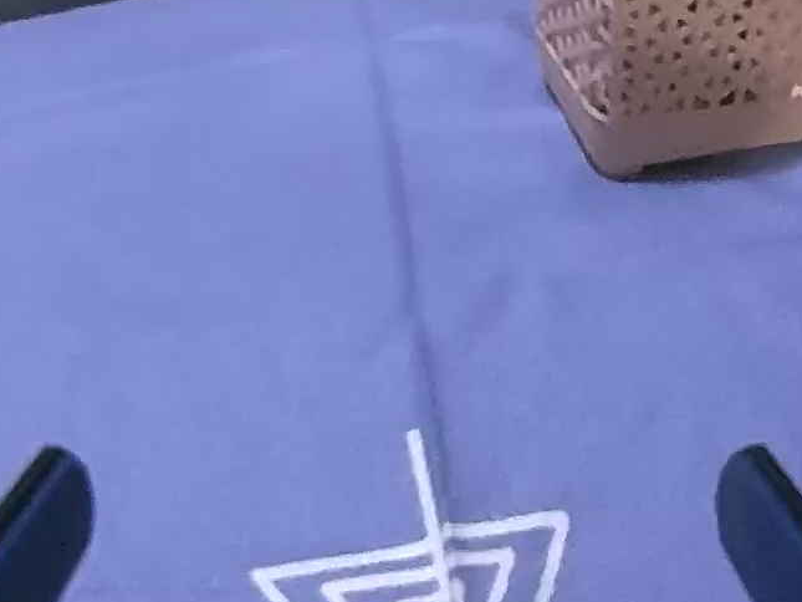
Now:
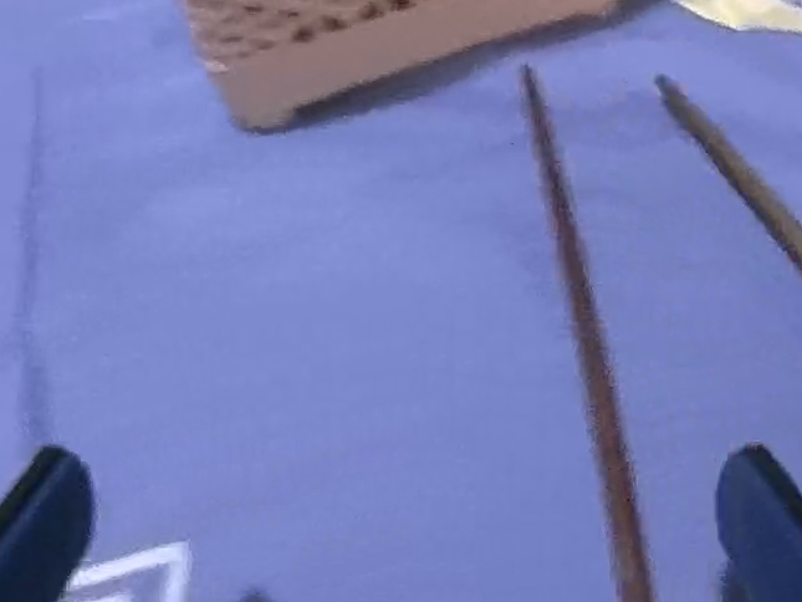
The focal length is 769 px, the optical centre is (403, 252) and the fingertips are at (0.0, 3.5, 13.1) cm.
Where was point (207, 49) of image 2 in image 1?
[603, 101]
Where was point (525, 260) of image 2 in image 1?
out of view
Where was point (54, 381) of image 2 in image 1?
[442, 360]
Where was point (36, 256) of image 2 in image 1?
[413, 245]
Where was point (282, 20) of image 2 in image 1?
[665, 90]
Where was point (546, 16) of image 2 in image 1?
out of view
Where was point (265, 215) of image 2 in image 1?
[628, 252]
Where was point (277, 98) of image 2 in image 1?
[637, 154]
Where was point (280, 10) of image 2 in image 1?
[666, 82]
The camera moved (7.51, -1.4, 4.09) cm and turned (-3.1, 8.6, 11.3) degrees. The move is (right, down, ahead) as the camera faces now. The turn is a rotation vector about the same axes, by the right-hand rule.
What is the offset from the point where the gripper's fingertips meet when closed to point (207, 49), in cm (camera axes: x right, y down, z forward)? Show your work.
Match in image 1: (603, 101)
Lens distortion: small
With the camera's turn undone = (603, 101) rotated by (3.1, -8.6, -11.3) degrees = (449, 37)
Shift in x = 449 - 207 = 242 px
Pixels from centre = 449 - 403 = 46 px
Depth = (focal length · move right - pixels from centre · move ahead) / shift = (769 · 7.51 - 46 · 4.09) / 242 = (5775.19 - 188.14) / 242 = 5587.05 / 242 = 23.1 cm
Right of the camera ≈ -6.2 cm
Down from the camera ≈ -6.4 cm
From the fingertips = (right, down, depth) - fingertips = (-6.2, -6.4, 23.1) - (0.0, 3.5, 13.1) = (-6.2, -9.9, 10.0) cm
Would closing now pinch that exact spot? no
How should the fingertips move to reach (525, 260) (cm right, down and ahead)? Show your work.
Match in image 1: out of view, so can't triangulate
Depth ≈ 20.0 cm
Right of the camera = (x - centre x) · depth / focal length = (525 - 403) · 20.0 / 769 = 3.2 cm
Down from the camera = (y - centre y) · depth / focal length = (260 - 252) · 20.0 / 769 = 0.2 cm
From the fingertips = (right, down, depth) - fingertips = (3.2, 0.2, 20.0) - (0.0, 3.5, 13.1) = (3.2, -3.3, 6.9) cm
Would closing now pinch that exact spot? no
